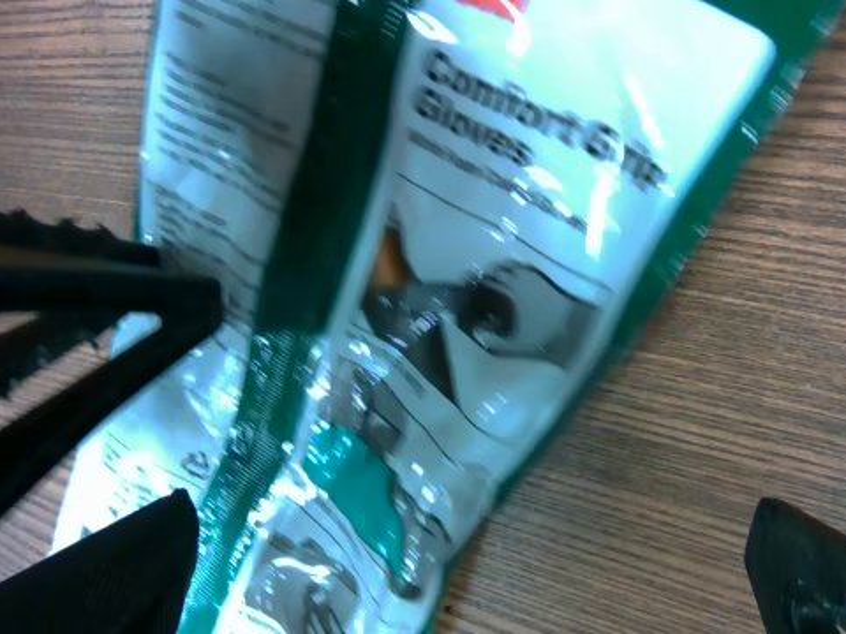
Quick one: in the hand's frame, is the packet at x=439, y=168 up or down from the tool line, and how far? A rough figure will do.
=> 2 in up
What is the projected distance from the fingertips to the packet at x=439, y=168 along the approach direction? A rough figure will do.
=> Around 2 in
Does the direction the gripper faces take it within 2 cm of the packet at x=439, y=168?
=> No
